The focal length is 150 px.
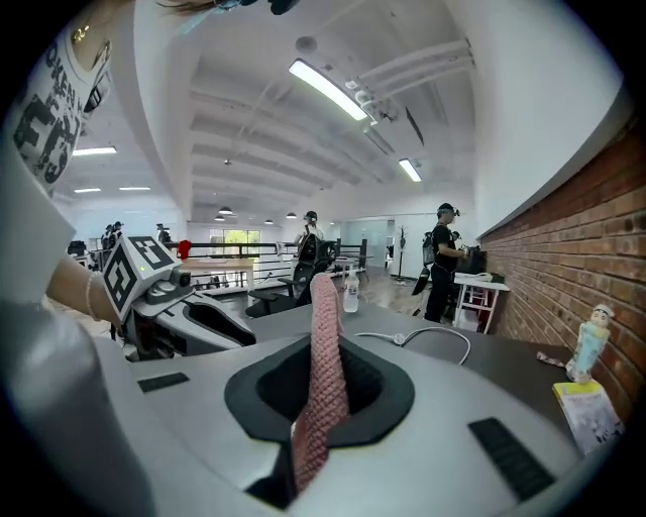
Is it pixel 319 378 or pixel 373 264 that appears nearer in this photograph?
pixel 319 378

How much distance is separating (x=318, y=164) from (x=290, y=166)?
0.941 metres

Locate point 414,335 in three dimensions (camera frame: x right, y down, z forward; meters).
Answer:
(0.337, 0.294, 0.484)

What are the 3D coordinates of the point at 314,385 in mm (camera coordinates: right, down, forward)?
(-6, 73, 72)

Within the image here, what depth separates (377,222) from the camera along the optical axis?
5593 mm

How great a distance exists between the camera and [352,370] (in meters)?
0.070

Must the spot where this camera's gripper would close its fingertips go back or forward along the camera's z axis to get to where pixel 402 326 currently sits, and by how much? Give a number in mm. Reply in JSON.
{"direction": "forward", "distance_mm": 447}

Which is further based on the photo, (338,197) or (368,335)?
(338,197)

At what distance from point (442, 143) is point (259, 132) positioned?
4.038 metres

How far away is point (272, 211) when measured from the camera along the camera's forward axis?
223.11 inches

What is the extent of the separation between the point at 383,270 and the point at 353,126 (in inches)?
186.27

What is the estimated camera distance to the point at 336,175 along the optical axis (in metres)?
4.788

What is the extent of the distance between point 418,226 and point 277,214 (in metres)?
5.224

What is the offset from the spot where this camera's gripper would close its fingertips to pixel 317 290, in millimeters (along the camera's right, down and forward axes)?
(2, -29, 2)

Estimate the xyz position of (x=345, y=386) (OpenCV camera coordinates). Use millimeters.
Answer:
(12, 75, 72)

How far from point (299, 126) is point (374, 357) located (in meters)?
3.767

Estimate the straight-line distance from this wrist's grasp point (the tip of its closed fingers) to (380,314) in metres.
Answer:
0.667

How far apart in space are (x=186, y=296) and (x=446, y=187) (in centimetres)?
584.5

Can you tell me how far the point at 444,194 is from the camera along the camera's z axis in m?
3.859

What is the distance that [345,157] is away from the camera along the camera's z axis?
3863 mm

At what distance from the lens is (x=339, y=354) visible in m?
0.080

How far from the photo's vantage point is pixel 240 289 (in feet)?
10.360

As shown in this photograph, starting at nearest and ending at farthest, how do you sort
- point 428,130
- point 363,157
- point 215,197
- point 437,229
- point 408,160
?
point 437,229 → point 428,130 → point 408,160 → point 363,157 → point 215,197

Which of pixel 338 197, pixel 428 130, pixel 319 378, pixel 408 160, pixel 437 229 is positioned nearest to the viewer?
pixel 319 378

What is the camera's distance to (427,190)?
424.2 centimetres

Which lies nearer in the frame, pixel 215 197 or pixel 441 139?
pixel 441 139

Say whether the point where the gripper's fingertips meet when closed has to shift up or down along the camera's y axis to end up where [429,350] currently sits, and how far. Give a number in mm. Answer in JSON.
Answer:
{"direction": "down", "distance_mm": 249}
